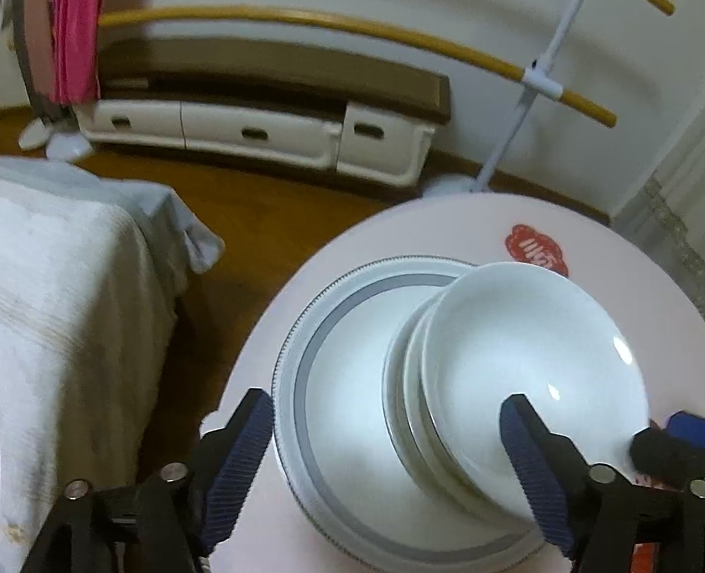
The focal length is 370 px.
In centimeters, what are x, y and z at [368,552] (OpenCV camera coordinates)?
(0.7, 18.0, 20.8)

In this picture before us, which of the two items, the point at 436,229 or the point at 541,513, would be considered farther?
the point at 436,229

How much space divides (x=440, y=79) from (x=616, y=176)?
0.976m

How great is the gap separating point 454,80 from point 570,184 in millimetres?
764

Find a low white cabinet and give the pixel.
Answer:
(262, 124)

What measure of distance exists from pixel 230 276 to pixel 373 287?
94.7cm

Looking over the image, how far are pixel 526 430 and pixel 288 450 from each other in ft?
0.592

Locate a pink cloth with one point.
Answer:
(76,0)

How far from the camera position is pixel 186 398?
947 millimetres

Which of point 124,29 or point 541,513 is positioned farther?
point 124,29

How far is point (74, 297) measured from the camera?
494mm

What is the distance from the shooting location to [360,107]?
109.2cm

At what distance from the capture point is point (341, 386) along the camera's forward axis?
0.252 m

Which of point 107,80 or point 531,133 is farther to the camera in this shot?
point 531,133

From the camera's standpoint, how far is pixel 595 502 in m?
0.062

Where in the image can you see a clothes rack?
(534, 77)

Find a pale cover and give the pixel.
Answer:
(11, 311)

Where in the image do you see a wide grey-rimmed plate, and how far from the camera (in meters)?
(323, 379), 0.254 meters

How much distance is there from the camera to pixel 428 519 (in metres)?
0.220

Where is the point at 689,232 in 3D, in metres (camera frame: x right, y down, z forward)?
(1.167, -0.200, 0.906)

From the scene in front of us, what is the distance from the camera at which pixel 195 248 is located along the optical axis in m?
0.819

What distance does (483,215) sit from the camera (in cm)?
39.9
